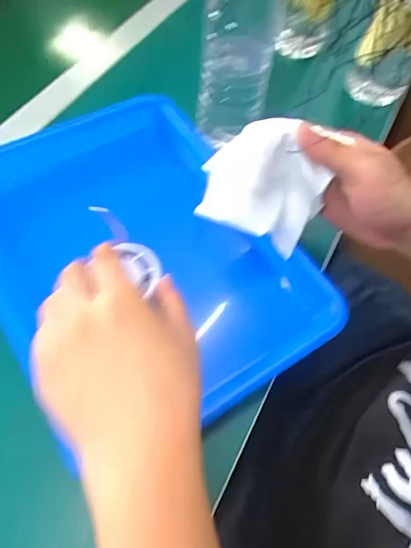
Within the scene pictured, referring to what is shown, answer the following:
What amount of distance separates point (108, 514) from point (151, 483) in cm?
2.5

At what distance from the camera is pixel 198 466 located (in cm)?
21.3

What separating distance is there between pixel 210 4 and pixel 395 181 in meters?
0.21

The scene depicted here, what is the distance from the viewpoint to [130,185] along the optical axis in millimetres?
518

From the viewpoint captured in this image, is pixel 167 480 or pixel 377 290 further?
pixel 377 290

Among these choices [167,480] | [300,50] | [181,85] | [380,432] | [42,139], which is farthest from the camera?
[181,85]

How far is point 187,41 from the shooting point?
1.870 feet

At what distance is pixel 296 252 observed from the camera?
374 millimetres

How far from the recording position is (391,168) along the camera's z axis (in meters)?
0.31

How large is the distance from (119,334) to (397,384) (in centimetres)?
24.0

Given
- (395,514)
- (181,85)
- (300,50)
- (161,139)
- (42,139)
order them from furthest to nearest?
(181,85) → (300,50) → (161,139) → (42,139) → (395,514)

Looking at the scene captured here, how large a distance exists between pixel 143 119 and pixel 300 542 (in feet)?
1.40

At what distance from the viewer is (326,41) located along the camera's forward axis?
1.768 feet

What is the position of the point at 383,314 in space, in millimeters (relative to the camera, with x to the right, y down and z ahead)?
(222, 50, 507)

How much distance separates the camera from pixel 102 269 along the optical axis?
26.0 centimetres

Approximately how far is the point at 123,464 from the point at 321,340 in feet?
0.63

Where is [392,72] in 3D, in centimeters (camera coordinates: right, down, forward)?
(21.9, -23.7, 47.6)

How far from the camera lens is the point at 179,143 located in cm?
47.2

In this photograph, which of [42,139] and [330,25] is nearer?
[42,139]

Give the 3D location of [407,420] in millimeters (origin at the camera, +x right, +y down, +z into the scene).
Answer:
(156, 113, 314)

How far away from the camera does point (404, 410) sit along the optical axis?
1.043 ft

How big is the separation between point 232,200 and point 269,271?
88mm

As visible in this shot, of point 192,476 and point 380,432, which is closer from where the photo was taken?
point 192,476
